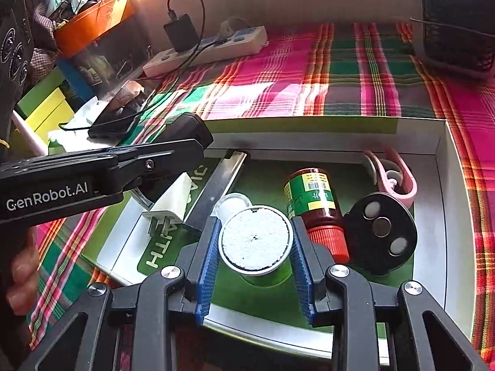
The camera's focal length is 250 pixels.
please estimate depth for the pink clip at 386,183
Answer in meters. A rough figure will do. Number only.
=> 0.14
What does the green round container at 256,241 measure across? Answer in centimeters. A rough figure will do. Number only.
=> 3
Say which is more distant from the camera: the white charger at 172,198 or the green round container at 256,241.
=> white charger
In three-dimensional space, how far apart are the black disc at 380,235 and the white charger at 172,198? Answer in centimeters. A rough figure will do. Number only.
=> 14
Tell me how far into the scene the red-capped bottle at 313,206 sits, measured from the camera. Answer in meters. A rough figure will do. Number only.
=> 0.13
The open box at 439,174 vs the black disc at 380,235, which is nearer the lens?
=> black disc
